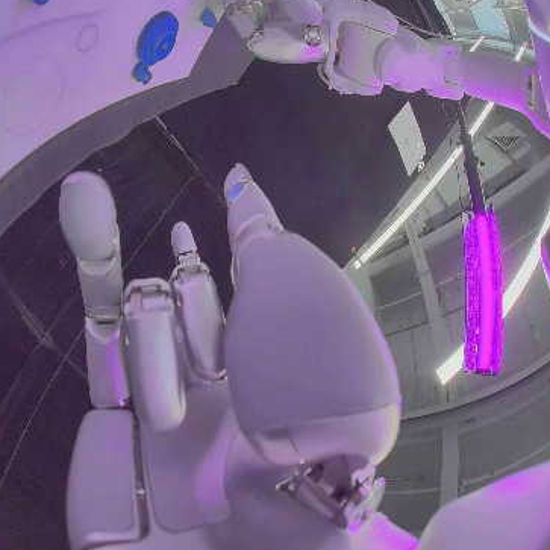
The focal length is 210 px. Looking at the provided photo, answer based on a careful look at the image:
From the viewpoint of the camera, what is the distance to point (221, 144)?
942 mm

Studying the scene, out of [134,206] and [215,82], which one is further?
[134,206]

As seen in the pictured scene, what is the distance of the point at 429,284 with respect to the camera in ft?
7.11

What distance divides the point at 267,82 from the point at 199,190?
0.57 metres

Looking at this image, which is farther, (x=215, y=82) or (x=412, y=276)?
(x=412, y=276)

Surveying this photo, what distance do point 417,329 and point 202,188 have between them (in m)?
3.03

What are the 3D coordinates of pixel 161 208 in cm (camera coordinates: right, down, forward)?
(-50.8, -23.8, 80.7)

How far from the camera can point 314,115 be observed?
3.055 feet

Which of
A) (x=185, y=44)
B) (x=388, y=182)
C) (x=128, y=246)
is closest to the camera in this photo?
(x=185, y=44)

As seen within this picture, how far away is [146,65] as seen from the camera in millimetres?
168

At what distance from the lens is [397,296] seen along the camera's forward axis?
2.60m

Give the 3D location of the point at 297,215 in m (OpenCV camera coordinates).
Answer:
(0.134, -0.270, 1.158)

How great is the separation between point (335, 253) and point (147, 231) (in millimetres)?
1074

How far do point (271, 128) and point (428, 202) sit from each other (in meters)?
2.84

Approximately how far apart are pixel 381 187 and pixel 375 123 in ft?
1.01

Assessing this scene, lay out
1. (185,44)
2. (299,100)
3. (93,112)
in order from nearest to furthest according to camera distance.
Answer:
(93,112), (185,44), (299,100)

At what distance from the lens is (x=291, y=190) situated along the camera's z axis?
1.09m

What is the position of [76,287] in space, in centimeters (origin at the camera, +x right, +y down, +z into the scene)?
(-68.6, 4.9, 49.9)

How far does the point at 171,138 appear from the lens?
88.4 centimetres

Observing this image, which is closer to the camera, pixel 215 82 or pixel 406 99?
pixel 215 82

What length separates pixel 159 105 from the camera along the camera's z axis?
12.08 inches

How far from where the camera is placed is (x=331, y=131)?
97.6 cm

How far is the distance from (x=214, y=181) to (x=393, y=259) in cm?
258.5
